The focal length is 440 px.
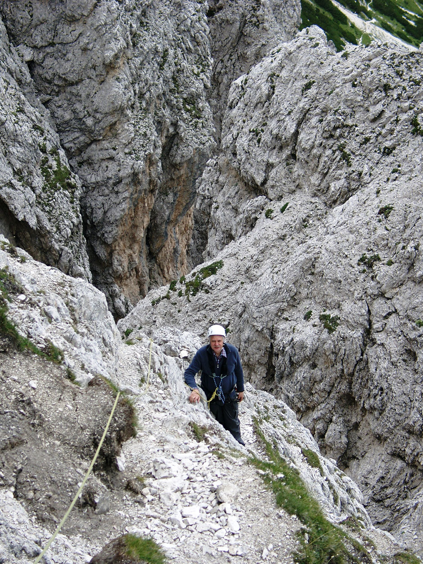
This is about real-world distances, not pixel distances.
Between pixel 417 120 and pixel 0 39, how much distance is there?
25.1 meters

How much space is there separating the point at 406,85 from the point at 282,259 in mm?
10406

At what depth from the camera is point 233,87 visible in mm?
31125

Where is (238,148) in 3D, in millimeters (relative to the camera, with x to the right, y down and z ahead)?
(1731, -8470, 28234)

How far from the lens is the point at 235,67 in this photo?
166 feet

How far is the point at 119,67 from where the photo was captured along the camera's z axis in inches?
1209

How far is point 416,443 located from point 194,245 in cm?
3236

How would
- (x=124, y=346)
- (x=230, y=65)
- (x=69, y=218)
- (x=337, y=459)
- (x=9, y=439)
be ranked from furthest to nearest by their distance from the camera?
1. (x=230, y=65)
2. (x=69, y=218)
3. (x=337, y=459)
4. (x=124, y=346)
5. (x=9, y=439)

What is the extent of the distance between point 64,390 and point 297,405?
12722 millimetres

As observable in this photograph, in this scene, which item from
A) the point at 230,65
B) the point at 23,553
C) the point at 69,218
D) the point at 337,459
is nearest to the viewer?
the point at 23,553

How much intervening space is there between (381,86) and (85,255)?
20865 millimetres

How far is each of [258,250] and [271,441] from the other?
519 inches

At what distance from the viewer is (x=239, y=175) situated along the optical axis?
2909cm

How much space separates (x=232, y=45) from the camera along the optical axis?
164 ft

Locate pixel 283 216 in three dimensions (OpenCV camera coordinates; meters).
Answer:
(3.96, -3.58, 24.33)

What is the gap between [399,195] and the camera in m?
19.2

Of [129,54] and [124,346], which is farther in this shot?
[129,54]

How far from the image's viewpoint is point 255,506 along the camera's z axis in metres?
6.92

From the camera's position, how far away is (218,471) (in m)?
7.61

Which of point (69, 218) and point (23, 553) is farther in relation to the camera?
point (69, 218)

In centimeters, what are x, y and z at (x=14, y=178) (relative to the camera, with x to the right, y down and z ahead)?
(-1163, -609, 2622)

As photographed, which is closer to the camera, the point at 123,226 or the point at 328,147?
the point at 328,147

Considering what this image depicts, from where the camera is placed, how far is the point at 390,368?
53.4ft
